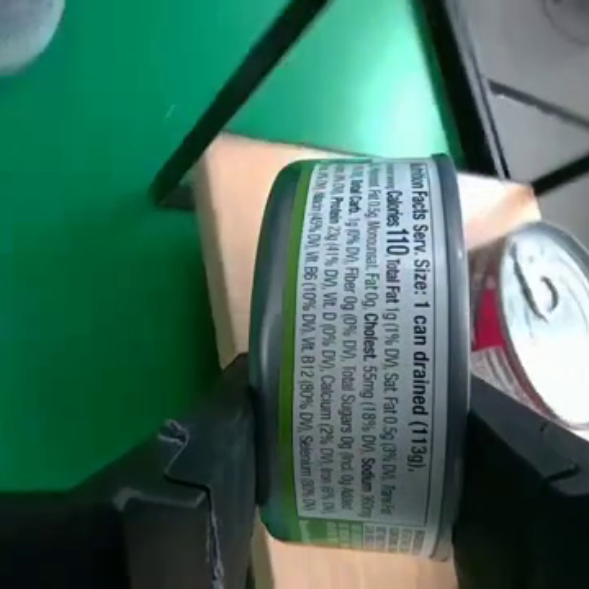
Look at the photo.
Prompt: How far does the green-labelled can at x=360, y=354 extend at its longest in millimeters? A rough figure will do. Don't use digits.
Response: Seventy millimetres.

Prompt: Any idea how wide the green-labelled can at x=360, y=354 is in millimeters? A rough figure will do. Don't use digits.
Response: Thirty-four millimetres.

